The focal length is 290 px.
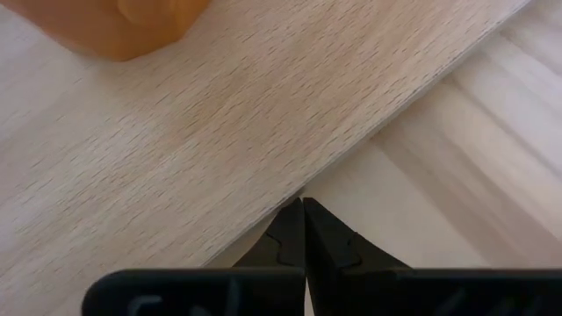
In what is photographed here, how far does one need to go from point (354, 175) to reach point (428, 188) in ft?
0.107

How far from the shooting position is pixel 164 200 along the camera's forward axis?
0.117m

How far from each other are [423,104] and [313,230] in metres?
0.093

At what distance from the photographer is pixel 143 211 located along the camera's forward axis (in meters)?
0.117

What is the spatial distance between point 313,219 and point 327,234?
1.1 cm

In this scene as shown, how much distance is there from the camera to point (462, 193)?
122 millimetres

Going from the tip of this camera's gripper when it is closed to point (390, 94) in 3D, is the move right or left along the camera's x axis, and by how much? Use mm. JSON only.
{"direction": "right", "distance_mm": 36}

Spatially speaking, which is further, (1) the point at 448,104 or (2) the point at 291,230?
(1) the point at 448,104

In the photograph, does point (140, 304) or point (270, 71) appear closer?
point (140, 304)

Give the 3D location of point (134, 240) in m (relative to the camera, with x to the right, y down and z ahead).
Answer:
(-0.058, 0.033, 0.115)

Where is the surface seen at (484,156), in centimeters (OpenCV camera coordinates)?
(9.1, -0.1, 12.5)

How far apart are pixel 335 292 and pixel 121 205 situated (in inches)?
3.78

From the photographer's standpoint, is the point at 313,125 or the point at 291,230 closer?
the point at 291,230

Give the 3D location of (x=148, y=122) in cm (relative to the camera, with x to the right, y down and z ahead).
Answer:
(-5.7, -1.6, 12.5)

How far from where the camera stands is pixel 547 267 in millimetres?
110

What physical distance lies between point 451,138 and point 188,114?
11.9cm

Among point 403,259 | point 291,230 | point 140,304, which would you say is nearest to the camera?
point 140,304

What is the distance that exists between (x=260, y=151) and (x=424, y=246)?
0.259 ft

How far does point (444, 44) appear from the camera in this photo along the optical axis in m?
0.120

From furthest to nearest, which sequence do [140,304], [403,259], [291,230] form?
1. [403,259]
2. [291,230]
3. [140,304]

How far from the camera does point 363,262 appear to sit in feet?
0.198

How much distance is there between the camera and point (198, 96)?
0.126 m

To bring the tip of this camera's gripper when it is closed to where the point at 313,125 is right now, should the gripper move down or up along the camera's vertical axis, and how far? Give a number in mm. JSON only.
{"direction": "up", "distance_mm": 33}

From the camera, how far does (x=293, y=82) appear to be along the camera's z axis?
0.123 m

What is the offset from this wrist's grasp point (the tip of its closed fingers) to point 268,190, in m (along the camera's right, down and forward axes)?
(-0.015, -0.006, 0.005)

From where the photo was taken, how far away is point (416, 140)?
0.131 metres

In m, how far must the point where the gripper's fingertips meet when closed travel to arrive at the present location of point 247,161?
0.030
